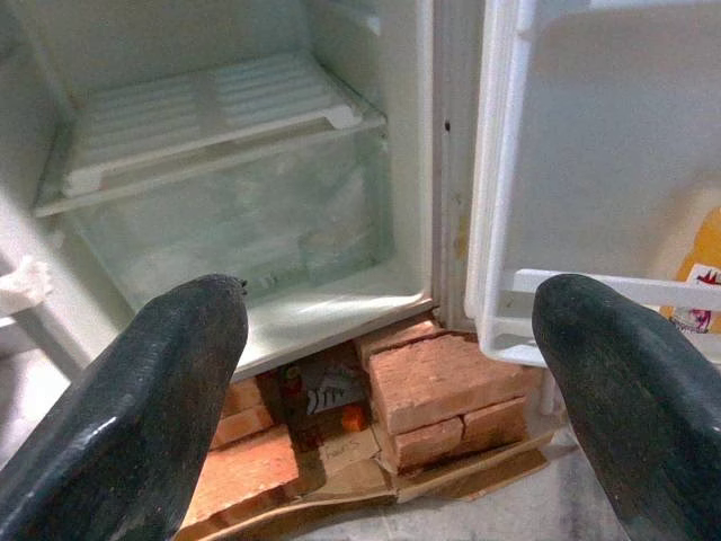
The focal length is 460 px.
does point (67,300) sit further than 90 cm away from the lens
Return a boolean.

False

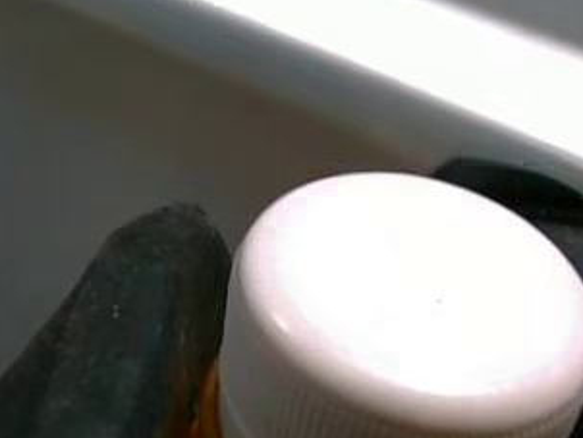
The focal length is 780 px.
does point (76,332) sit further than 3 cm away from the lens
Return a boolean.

True

